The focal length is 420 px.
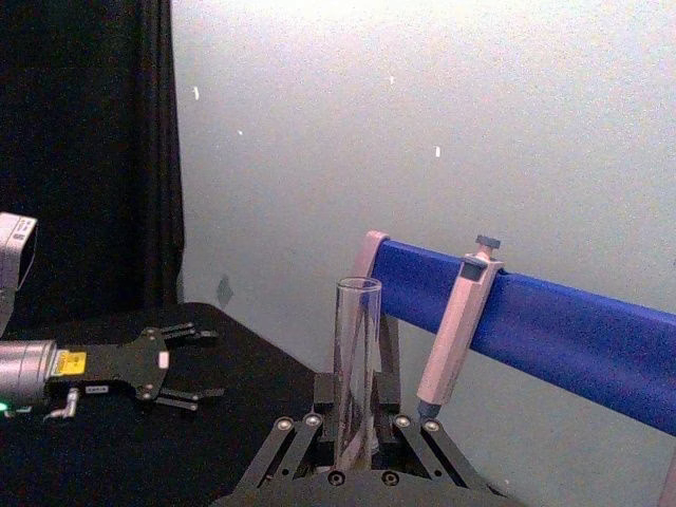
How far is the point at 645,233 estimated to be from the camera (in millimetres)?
349

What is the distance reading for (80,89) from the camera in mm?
839

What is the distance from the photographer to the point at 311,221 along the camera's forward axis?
0.66 metres

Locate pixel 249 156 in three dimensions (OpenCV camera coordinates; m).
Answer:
(-0.157, -0.178, 0.764)

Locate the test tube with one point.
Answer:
(356, 350)

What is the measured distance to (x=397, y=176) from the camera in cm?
53.3

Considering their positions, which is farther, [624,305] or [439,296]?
[439,296]

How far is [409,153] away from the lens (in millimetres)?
515

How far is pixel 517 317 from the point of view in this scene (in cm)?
31.3

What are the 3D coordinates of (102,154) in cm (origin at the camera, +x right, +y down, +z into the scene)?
(-50.1, -21.4, 89.0)

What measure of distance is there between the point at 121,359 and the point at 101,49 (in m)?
0.75

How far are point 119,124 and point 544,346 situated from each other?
3.064 ft

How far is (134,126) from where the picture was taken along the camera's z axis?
92.3 centimetres

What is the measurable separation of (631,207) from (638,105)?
3.35 inches

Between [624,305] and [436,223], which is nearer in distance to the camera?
[624,305]

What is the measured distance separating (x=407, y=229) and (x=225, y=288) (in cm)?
49.0

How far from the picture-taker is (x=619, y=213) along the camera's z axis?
0.36 m

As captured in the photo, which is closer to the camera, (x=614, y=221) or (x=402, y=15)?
(x=614, y=221)
